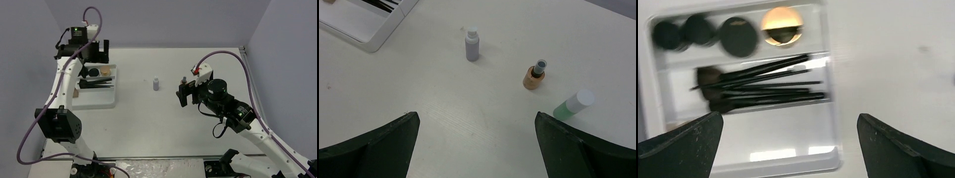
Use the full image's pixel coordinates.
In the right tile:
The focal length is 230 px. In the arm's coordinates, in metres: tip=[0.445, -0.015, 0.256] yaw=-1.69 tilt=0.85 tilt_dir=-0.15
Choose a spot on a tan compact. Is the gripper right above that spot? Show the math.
Tan compact: pixel (781, 25)
Going straight down, the gripper lands at: (790, 98)
Gap right in the image ≈ -0.013 m
Gap up in the image ≈ 0.105 m
Image right, in the arm's axes = (cos(yaw), sin(yaw)) = (cos(-1.69), sin(-1.69)) = (-0.119, -0.993)
Image up, in the arm's axes = (-sin(yaw), cos(yaw)) = (0.993, -0.119)
Move = gap right × image right + gap up × image up = -0.013 × (-0.119, -0.993) + 0.105 × (0.993, -0.119) = (0.106, 0.000) m
Goal = tip + move = (0.445, -0.015) + (0.106, 0.000) = (0.551, -0.015) m
Length of the move = √(0.106² + 0.000²) = 0.106 m
Lined up (within 0.02 m)? 0.106 ≥ 0.02, so no
